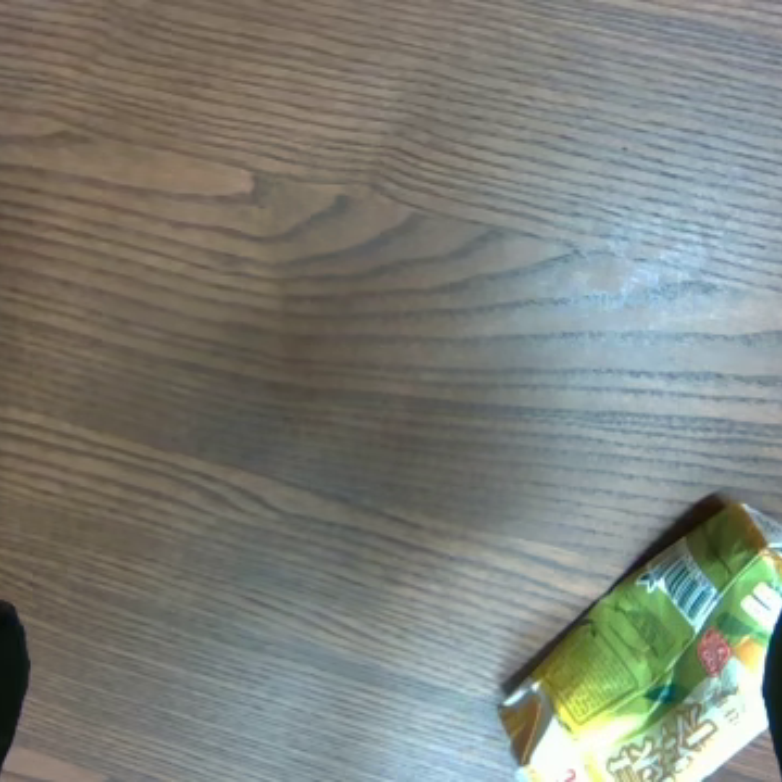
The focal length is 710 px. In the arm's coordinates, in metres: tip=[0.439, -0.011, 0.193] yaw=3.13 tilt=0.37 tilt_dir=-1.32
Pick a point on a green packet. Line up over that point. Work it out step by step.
Green packet: at (633, 709)
Where the gripper would land: (428, 425)
Offset right in the picture ≈ 0.078 m
Offset up in the picture ≈ -0.097 m
Picture right, in the arm's axes = (cos(yaw), sin(yaw)) = (cos(3.13), sin(3.13)) = (-1.000, 0.012)
Picture up, in the arm's axes = (-sin(yaw), cos(yaw)) = (-0.012, -1.000)
Move = offset right · picture right + offset up · picture up = 0.078 · (-1.000, 0.012) + (-0.097) · (-0.012, -1.000) = (-0.077, 0.098) m
New position = tip + move = (0.439, -0.011) + (-0.077, 0.098) = (0.362, 0.087) m
Length of the move = √((-0.077)² + 0.098²) = 0.125 m
Lined up to begin with (within 0.02 m)? 0.125 ≥ 0.02, so no
